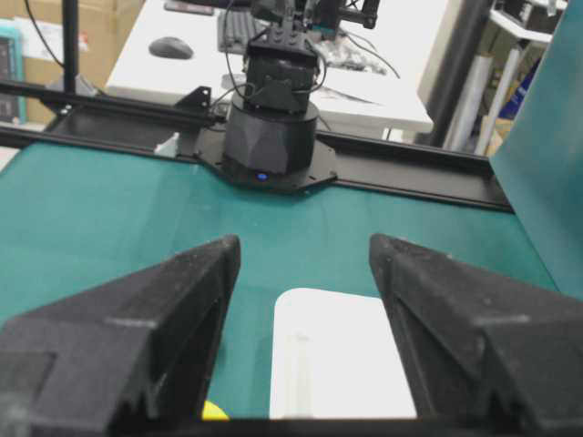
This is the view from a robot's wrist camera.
Distance of the point at (269, 387) from the lens? No need to be exact. Answer: 505 mm
Measure the point at (523, 340) to the point at (269, 387), straight line. No need to be exact. Answer: 444 mm
Along the viewing direction, how far away is the point at (116, 351)? No need to be exact. Answer: 81 mm
Could you check if the point at (578, 126) is closer to the camera than 1200 mm? Answer: Yes
